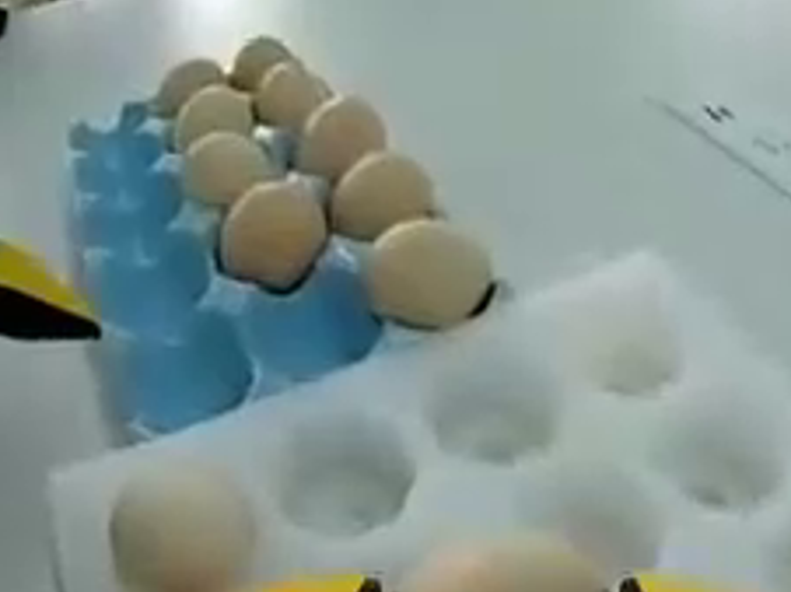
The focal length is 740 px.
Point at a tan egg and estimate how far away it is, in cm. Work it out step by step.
Location: (271, 229)
Endpoints: (274, 183), (274, 288)
Size in the image = 288 − 183 = 105 px
Actual size ≈ 4.0 cm
Depth = focal length × actual size / size in the image = 740 × 4.0 / 105 = 28.2 cm
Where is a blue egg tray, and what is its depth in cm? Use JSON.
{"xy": [201, 341], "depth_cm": 25.3}
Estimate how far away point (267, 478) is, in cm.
20.6
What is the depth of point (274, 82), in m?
0.36
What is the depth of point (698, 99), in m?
0.47
